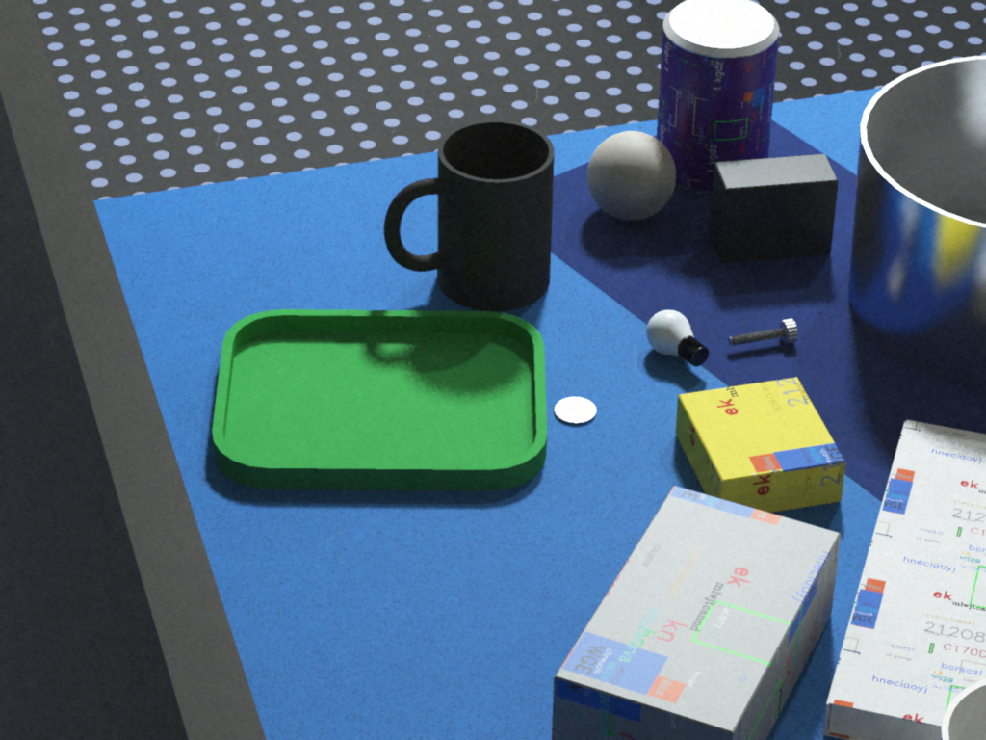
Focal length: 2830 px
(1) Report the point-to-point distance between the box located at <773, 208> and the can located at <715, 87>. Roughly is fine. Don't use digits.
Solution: nine centimetres
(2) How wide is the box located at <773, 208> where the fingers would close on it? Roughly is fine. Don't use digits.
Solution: eight centimetres
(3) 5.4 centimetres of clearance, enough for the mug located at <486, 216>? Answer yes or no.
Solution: no
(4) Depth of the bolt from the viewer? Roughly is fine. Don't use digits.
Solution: one hundred seventy centimetres
